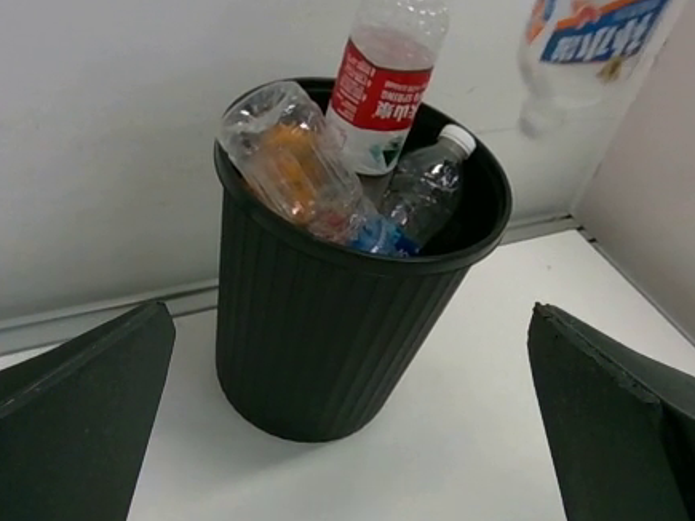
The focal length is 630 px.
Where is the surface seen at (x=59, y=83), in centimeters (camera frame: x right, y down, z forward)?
(-24.0, -14.8, 52.6)

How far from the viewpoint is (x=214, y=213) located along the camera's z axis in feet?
2.297

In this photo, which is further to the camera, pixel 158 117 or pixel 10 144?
pixel 158 117

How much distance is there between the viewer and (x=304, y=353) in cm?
49.4

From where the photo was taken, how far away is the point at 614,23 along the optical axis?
33.7 cm

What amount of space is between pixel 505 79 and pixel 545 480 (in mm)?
474

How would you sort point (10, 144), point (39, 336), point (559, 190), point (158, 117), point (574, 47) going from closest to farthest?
point (574, 47) < point (10, 144) < point (158, 117) < point (39, 336) < point (559, 190)

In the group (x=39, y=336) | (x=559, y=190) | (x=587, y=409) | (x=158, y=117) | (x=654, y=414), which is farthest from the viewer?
(x=559, y=190)

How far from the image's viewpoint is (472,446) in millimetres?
642

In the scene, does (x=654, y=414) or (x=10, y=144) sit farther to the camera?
(x=10, y=144)

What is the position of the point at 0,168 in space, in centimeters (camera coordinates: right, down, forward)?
(-30.3, -8.0, 55.3)

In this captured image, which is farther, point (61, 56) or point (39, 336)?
point (39, 336)

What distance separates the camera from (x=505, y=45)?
2.412 feet

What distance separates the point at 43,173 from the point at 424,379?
0.433 metres

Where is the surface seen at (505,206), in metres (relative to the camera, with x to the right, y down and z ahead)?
(0.125, -0.042, 0.488)

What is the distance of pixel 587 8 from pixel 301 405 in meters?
0.381

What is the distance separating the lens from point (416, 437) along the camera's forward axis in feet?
2.083

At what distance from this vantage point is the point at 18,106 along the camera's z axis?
0.522m

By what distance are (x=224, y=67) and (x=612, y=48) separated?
364 millimetres

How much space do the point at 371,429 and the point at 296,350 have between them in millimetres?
178

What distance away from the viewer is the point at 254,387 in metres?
0.558

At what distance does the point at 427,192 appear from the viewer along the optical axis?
1.668 feet

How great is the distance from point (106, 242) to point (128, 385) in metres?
0.571
